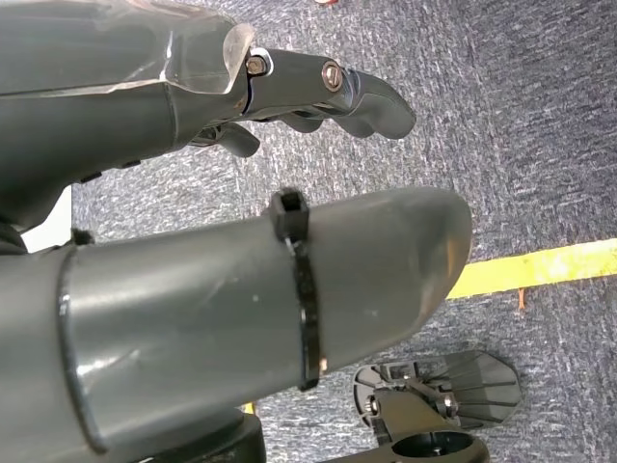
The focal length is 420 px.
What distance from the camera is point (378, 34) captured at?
72.3 centimetres

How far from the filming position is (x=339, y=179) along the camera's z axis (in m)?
0.727

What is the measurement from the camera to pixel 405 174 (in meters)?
0.668

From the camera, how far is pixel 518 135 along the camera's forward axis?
0.590 meters

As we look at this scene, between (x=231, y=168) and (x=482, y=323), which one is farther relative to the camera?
(x=231, y=168)

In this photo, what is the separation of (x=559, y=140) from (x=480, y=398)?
0.368 m

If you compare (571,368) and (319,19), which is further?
(319,19)

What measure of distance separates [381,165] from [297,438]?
0.491m

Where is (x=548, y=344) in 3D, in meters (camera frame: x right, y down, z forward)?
(0.313, 0.148, 0.540)

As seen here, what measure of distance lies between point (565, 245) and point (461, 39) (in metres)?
0.349

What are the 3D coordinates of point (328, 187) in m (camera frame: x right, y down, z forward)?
(0.035, -0.077, 0.737)

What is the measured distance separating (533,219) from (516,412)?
26.0 cm

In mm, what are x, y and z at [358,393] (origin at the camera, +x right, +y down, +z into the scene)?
(79, 257, 658)

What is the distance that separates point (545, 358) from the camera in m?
0.540

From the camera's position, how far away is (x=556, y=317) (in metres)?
0.539

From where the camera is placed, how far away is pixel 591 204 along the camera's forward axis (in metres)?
0.536

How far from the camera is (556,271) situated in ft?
1.792

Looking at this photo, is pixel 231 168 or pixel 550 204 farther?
pixel 231 168

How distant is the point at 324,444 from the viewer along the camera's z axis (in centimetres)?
69.1

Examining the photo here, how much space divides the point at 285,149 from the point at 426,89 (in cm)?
27.4

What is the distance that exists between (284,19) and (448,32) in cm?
33.7
